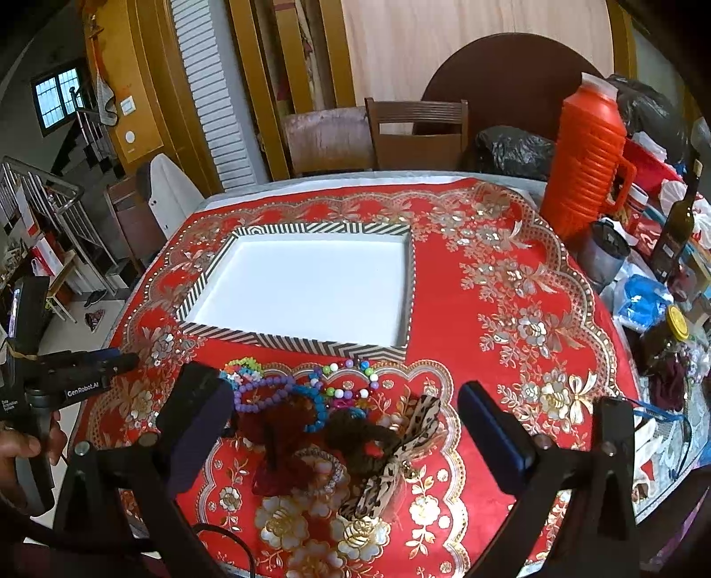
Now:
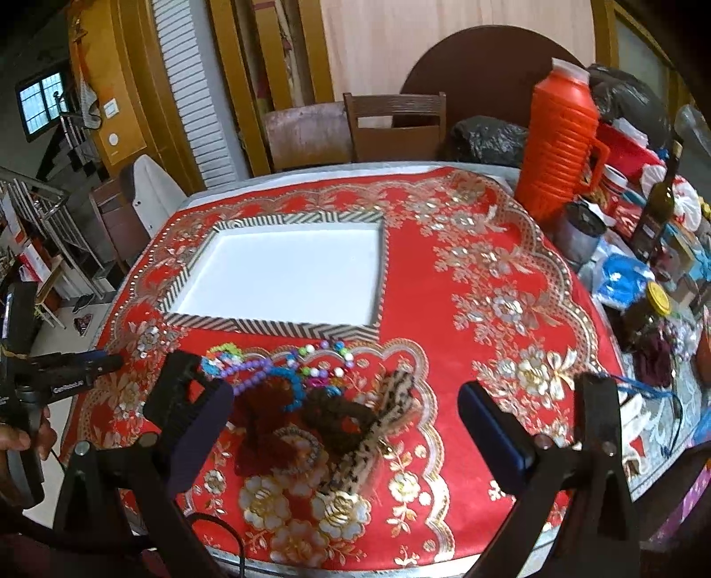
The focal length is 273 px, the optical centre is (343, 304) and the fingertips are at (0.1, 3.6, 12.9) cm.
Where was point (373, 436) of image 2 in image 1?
[397, 460]
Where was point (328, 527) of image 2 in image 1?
[346, 548]
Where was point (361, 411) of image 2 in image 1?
[384, 434]
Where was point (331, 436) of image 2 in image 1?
[354, 459]
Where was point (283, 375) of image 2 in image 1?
[305, 394]
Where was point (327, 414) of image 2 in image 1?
[350, 435]
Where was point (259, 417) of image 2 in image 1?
[279, 436]
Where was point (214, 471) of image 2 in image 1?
[230, 488]
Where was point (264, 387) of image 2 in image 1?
[285, 405]
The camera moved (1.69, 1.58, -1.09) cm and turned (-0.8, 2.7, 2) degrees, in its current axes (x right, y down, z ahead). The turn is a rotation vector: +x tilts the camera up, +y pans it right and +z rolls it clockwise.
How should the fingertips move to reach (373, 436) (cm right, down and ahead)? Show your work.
Same point in image 1: (397, 460)
Lens distortion: too large to triangulate
Depth ≈ 23.5 cm
Right of the camera ≈ 2.8 cm
Down from the camera ≈ 12.5 cm
Offset = (right, down, depth) - fingertips = (2.8, 12.5, 23.5) - (0.1, 3.6, 12.9) = (2.7, 8.9, 10.6) cm
Between the fingers? no
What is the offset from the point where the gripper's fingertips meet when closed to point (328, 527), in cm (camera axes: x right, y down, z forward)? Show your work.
Same point in image 1: (346, 548)
Lens distortion: too large to triangulate
Depth ≈ 19.3 cm
Right of the camera ≈ -1.4 cm
Down from the camera ≈ 21.1 cm
Offset = (right, down, depth) - fingertips = (-1.4, 21.1, 19.3) - (0.1, 3.6, 12.9) = (-1.5, 17.5, 6.4) cm
Between the fingers? no
